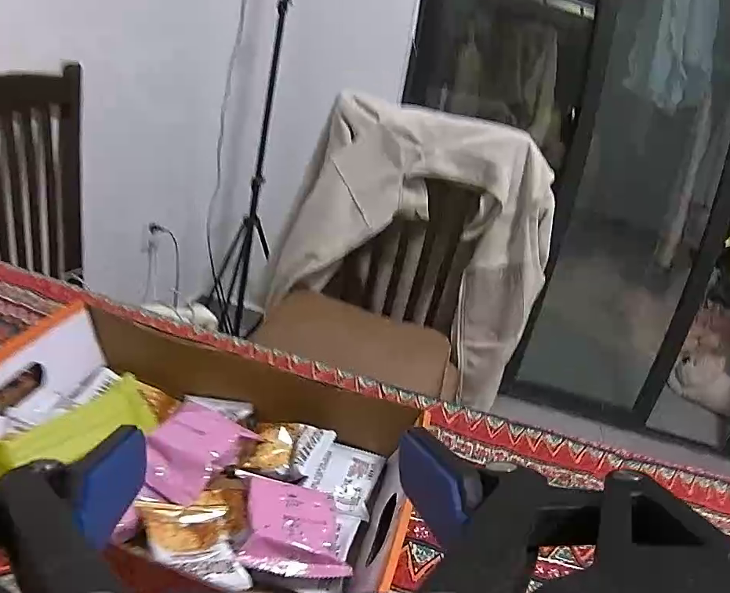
Checking: how far is the spot at <236, 330> from my camera right now?
A: 378.5 centimeters B: 97.8 centimeters C: 192.4 centimeters
Answer: C
Does the spot at <195, 208> or the spot at <325, 453> sit farther from the camera?
A: the spot at <195, 208> B: the spot at <325, 453>
Answer: A
Camera-to-spot at <184, 562> range?
A: 30.9 centimeters B: 21.3 centimeters
Answer: A
